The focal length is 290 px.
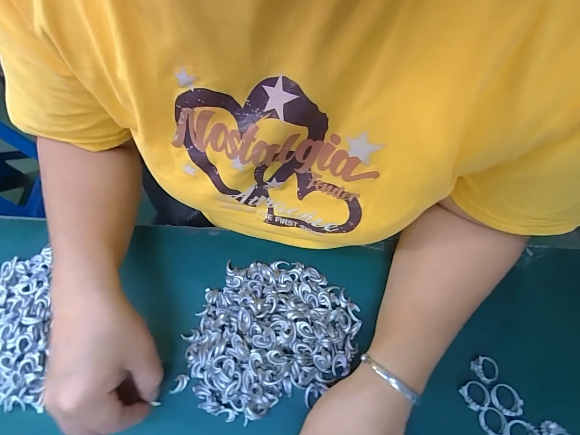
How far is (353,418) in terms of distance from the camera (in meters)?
0.211

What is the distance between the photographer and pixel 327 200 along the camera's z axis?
0.221 metres

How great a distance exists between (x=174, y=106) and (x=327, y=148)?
0.106 m

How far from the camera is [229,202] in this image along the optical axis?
25.0 centimetres

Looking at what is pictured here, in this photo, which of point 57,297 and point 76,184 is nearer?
point 57,297

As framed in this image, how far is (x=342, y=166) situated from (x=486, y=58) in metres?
0.092

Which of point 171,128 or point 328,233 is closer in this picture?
point 171,128

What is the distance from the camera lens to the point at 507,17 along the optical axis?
115 millimetres

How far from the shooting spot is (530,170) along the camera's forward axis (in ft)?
0.581

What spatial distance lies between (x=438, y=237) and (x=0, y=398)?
43.6 cm

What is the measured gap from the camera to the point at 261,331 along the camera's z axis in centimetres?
27.3

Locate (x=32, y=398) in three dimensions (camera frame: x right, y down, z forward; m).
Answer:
(-0.241, 0.169, 0.276)

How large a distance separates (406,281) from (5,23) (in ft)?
1.099

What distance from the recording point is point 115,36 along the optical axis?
160 mm

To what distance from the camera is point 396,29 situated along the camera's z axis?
0.438 feet

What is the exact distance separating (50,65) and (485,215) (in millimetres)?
334

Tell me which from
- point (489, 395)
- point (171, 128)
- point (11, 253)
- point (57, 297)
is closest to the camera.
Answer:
point (171, 128)

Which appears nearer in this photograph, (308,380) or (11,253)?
(308,380)

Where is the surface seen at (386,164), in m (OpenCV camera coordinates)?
(0.059, -0.032, 0.181)

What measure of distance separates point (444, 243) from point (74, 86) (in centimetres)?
31.6

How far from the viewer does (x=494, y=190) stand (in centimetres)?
20.8

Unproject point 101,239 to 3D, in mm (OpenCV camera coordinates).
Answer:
(-165, 19, 258)

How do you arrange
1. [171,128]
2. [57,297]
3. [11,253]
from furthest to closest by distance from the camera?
[11,253], [57,297], [171,128]
